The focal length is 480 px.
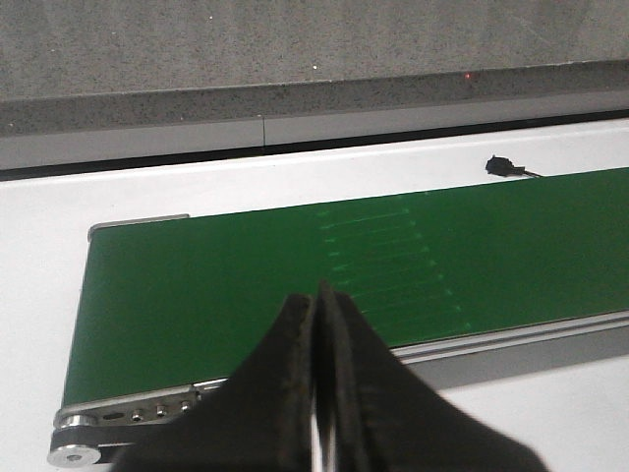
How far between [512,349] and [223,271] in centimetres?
21.9

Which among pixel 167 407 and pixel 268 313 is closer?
pixel 167 407

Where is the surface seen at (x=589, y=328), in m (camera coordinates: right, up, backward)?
(0.198, -0.083, -0.352)

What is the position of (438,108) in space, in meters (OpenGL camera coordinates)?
(0.152, 0.130, -0.596)

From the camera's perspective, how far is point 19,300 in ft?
1.378

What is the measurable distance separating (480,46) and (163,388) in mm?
530

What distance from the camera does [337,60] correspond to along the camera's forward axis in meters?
0.563

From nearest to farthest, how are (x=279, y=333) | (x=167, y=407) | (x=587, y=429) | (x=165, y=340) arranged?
(x=279, y=333) < (x=167, y=407) < (x=165, y=340) < (x=587, y=429)

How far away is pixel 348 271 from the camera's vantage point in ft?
1.206

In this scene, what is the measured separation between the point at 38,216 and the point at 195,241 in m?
0.217

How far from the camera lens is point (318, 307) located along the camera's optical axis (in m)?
0.117

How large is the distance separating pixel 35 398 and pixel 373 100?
433 millimetres

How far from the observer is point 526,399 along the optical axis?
368mm

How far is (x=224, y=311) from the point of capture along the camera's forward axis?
338mm

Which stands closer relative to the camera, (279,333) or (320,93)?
(279,333)

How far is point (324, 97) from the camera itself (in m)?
0.543

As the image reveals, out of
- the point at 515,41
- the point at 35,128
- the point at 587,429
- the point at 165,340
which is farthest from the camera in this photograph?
the point at 515,41

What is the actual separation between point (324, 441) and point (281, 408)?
3.5 centimetres

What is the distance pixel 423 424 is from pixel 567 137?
2.163ft

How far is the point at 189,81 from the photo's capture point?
516 mm

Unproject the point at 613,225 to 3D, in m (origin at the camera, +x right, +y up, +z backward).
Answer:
(0.250, -0.010, -0.407)

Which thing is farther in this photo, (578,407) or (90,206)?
(90,206)

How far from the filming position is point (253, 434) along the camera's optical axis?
60 millimetres
